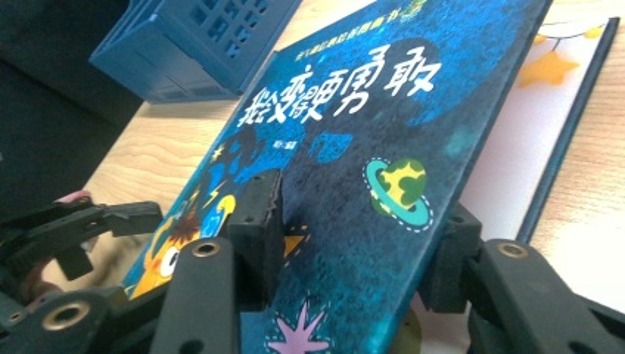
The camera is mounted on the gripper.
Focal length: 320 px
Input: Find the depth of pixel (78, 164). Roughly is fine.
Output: 1.01 m.
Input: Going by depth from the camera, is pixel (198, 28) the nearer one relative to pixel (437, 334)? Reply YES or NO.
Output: NO.
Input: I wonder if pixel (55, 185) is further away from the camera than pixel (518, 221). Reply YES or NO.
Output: YES.
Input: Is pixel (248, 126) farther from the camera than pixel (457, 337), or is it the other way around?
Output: Pixel (248, 126).
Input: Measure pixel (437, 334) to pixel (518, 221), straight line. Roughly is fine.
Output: 0.04 m.
